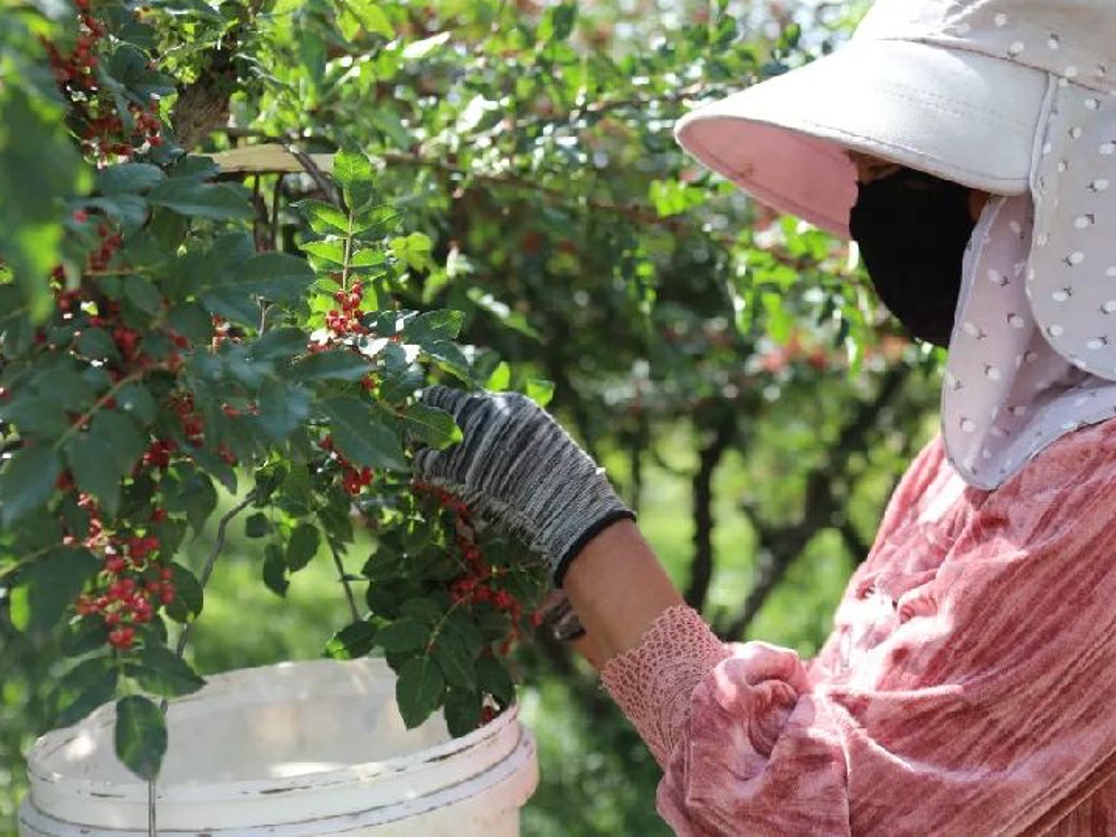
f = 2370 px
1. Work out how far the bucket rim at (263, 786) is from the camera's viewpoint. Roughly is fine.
Roughly 138 cm from the viewpoint.
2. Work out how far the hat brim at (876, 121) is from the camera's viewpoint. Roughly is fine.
Roughly 155 cm from the viewpoint.
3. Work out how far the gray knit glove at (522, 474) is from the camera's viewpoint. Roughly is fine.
Roughly 155 cm from the viewpoint.
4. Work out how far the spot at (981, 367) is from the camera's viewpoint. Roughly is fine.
Roughly 153 cm from the viewpoint.
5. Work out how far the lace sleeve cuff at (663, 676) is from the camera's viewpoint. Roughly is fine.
Roughly 153 cm from the viewpoint.
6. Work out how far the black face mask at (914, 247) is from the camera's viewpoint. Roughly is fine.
Roughly 164 cm from the viewpoint.
